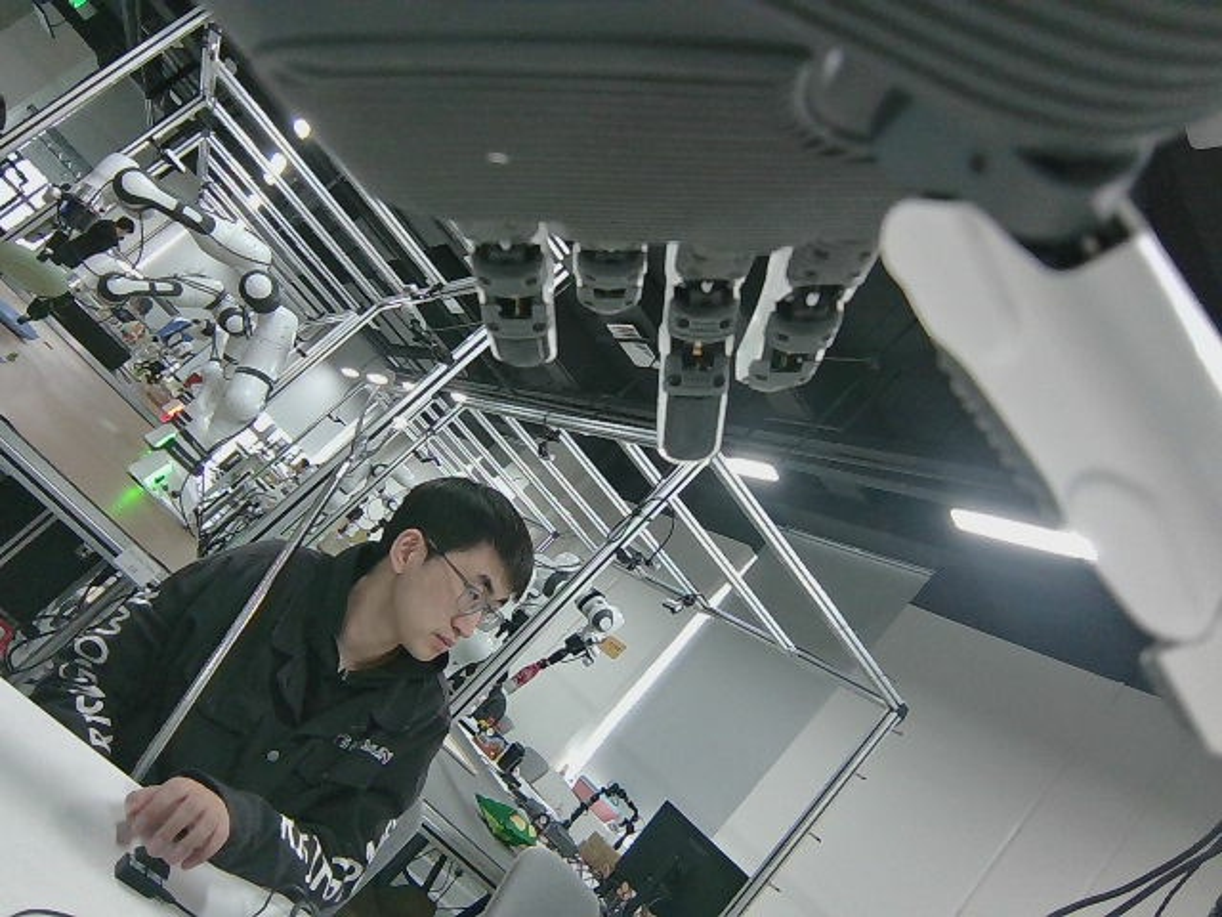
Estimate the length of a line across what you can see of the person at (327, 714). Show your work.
Actual size ≈ 45.0 cm
Edges: (248, 545), (383, 832)
Size in the image = √((383 - 248)² + (832 - 545)²) = 317 px
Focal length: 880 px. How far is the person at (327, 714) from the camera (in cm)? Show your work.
Distance = focal length · actual size / size in the image = 880 · 45.0 / 317 = 124.9 cm
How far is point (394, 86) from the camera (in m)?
0.080
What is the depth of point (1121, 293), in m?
0.074
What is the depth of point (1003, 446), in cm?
8.7
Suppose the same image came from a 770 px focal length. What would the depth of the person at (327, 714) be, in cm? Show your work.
Distance = focal length · actual size / size in the image = 770 · 45.0 / 317 = 109.3 cm
